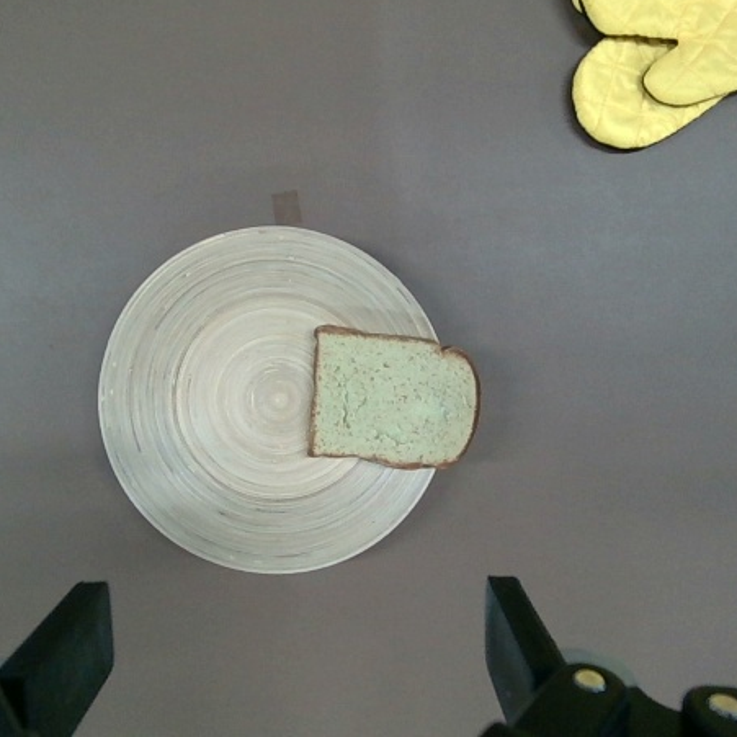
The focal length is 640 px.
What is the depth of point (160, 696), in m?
0.600
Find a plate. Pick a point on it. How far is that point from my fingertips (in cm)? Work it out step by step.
Where the fingertips would meet: pixel (302, 591), depth ≈ 16.4 cm
Plate: pixel (208, 427), depth ≈ 57.5 cm
Forward = object depth − fingertip depth = 57.5 − 16.4 = 41.1 cm
Right of the fingertips ≈ -11.1 cm
Down from the fingertips ≈ 0.6 cm
Total distance = √(forward² + right² + down²) = √(41.1² + (-11.1)² + 0.6²) = 42.6 cm
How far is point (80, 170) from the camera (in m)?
0.573
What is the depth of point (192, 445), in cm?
57.4
